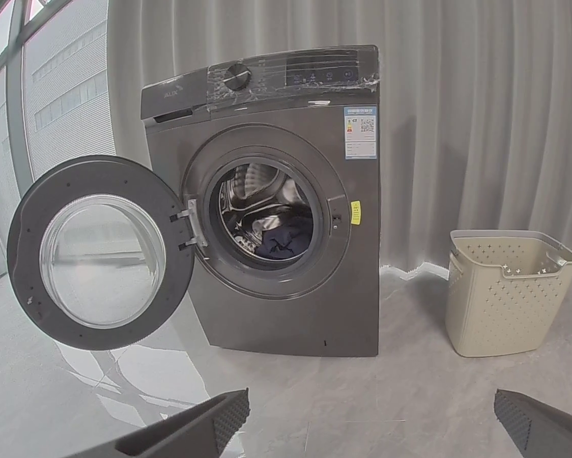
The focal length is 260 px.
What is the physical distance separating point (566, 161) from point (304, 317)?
1.342 m

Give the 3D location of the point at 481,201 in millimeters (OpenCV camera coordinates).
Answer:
(845, -146, 950)

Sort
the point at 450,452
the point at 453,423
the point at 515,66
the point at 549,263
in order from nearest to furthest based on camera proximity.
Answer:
the point at 450,452, the point at 453,423, the point at 549,263, the point at 515,66

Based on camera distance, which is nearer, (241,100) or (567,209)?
(241,100)

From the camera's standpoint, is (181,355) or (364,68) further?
(181,355)

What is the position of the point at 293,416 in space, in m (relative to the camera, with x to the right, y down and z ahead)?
(-0.006, 0.490, 0.604)

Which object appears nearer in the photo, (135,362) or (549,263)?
(549,263)

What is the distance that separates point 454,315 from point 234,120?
0.807 meters

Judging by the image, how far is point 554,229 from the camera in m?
0.851

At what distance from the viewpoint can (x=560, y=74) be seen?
629 mm

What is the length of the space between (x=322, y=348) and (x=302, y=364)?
0.090 metres

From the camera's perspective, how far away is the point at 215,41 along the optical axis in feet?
3.299

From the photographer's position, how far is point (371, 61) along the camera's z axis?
0.464 metres

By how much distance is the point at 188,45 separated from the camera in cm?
106.7

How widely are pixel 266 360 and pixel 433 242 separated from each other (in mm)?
898

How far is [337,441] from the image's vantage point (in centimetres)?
50.7

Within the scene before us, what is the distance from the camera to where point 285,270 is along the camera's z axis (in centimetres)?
70.1

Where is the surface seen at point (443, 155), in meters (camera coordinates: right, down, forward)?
(0.646, -0.333, 0.972)

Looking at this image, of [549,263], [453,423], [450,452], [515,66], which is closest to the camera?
[450,452]

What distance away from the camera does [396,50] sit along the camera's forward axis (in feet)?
2.870

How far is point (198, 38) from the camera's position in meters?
1.056

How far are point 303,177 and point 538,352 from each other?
0.922m

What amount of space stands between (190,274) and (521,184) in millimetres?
1335
